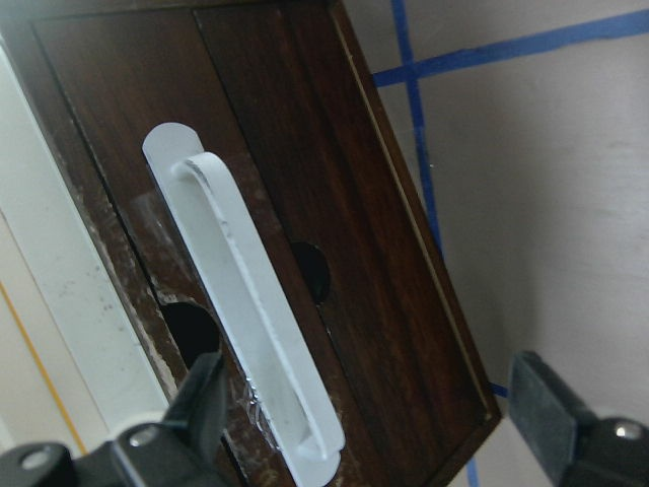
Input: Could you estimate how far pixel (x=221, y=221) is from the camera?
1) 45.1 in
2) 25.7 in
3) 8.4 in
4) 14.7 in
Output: 3
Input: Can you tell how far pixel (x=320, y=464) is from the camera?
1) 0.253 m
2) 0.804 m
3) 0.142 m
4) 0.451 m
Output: 1
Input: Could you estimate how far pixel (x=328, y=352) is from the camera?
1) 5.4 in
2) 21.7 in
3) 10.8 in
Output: 3
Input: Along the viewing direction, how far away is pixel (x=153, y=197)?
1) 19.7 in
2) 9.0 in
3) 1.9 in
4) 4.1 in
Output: 2
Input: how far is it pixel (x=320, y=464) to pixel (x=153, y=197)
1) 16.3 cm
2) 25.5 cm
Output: 1
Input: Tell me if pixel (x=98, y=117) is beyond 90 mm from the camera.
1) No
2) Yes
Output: 2
